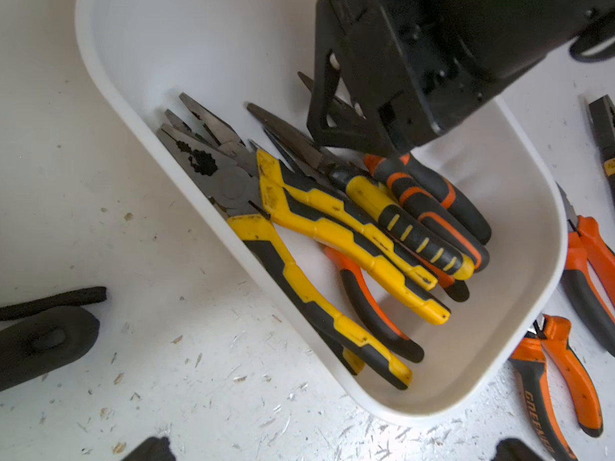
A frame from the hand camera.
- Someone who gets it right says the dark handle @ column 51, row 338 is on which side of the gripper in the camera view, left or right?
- Left
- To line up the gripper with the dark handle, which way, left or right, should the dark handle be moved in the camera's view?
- Right
